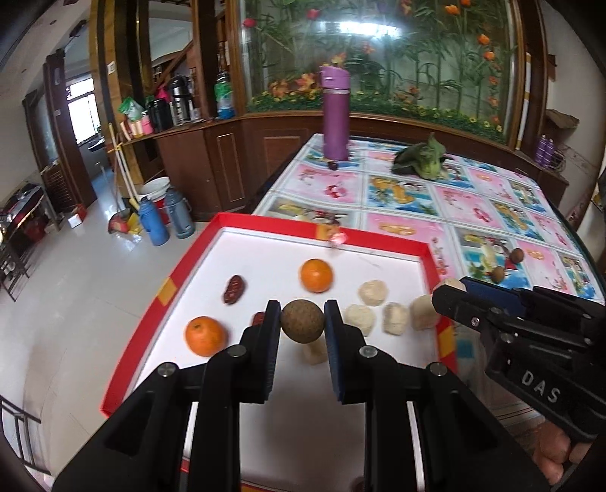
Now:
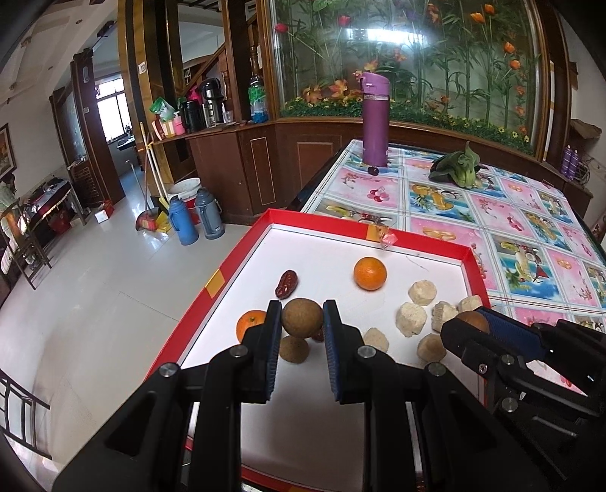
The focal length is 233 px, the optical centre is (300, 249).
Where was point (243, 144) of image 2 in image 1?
[210, 141]
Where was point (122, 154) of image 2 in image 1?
[93, 156]
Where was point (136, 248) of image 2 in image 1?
[110, 251]
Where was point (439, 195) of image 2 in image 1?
[401, 188]
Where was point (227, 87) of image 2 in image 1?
[195, 84]
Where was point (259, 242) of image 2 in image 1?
[211, 246]
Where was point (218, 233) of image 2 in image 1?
[188, 232]
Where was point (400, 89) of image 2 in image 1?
[369, 81]
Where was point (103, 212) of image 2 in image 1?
[76, 216]
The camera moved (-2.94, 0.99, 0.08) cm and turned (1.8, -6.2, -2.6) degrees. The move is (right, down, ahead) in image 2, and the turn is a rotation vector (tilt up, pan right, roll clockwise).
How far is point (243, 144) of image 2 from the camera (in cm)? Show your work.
In image 1: (210, 141)
Lens distortion: too large to triangulate
Depth by eye ~ 130.6 cm
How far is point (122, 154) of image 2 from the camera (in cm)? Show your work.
In image 1: (93, 156)
Lens distortion: too large to triangulate
Depth by eye ~ 289.1 cm
